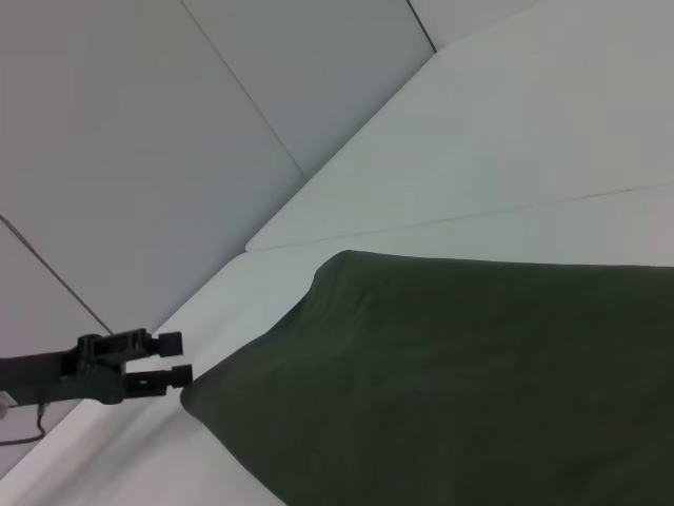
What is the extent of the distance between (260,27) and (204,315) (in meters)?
0.47

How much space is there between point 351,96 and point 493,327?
768 mm

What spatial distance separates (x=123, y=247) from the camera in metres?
0.85

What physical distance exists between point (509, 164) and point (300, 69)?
0.53 meters

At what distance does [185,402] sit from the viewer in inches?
23.72

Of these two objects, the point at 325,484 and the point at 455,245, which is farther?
the point at 455,245

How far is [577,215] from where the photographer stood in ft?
1.52

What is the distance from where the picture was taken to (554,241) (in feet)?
1.49

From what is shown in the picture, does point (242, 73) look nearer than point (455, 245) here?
No

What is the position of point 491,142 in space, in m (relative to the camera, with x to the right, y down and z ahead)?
(0.159, -0.120, 0.689)

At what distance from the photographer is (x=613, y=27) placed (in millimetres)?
747

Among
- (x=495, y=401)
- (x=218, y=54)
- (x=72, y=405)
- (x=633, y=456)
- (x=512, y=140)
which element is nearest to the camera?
(x=633, y=456)

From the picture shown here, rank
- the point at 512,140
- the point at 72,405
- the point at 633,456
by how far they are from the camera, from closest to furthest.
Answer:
the point at 633,456 < the point at 512,140 < the point at 72,405

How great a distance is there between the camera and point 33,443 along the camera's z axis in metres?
0.76

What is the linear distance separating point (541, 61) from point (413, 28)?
44.5 cm

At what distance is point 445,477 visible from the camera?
32.7 cm

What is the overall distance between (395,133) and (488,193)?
0.39 meters

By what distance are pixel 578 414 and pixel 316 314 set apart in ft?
1.03

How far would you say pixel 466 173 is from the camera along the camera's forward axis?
0.66 meters

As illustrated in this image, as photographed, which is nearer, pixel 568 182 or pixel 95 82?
pixel 568 182

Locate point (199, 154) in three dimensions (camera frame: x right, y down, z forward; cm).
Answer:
(-20.7, -14.4, 92.0)

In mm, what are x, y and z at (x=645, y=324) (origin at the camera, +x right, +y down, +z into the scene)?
(155, 36, 331)

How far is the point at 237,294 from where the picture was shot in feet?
2.57
